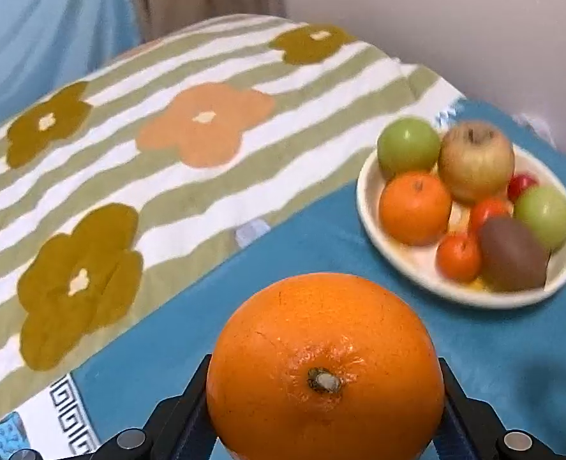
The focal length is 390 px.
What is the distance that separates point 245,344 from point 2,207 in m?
0.87

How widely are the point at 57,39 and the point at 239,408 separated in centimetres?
145.9

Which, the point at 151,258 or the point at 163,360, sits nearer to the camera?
the point at 163,360

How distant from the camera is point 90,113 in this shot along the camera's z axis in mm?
843

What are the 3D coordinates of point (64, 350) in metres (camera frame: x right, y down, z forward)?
(-0.318, 0.163, 0.482)

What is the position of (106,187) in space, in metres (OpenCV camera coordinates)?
(-0.324, -0.081, 0.669)

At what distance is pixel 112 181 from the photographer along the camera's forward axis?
678 millimetres

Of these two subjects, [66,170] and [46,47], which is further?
[46,47]

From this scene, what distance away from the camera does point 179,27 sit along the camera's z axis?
4.023 feet

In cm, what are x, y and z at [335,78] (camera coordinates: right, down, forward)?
(11.0, -33.7, 81.8)

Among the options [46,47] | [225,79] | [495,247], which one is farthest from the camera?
[46,47]

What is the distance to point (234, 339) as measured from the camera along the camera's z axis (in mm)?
86

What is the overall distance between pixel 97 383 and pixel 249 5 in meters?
1.45

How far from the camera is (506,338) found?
24.9 cm

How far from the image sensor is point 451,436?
3.06 inches

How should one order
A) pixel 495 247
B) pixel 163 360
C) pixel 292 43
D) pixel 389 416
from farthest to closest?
pixel 292 43 > pixel 163 360 > pixel 495 247 > pixel 389 416

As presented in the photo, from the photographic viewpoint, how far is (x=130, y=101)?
0.85m

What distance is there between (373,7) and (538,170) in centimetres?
92.9

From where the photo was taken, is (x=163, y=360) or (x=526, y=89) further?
(x=526, y=89)

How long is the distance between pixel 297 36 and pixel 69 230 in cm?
76.0

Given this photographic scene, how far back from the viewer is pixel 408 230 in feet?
0.94

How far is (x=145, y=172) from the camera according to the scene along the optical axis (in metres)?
0.69
